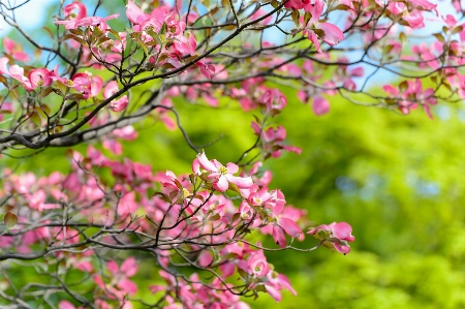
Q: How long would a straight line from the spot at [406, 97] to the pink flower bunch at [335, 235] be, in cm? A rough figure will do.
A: 49
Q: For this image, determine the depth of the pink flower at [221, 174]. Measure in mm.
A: 1091
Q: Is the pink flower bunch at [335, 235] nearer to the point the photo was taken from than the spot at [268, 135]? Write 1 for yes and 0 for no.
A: 1
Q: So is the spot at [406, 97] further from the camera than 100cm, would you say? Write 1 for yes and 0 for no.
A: 1
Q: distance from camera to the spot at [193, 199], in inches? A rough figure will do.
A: 46
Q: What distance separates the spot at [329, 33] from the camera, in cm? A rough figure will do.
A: 112
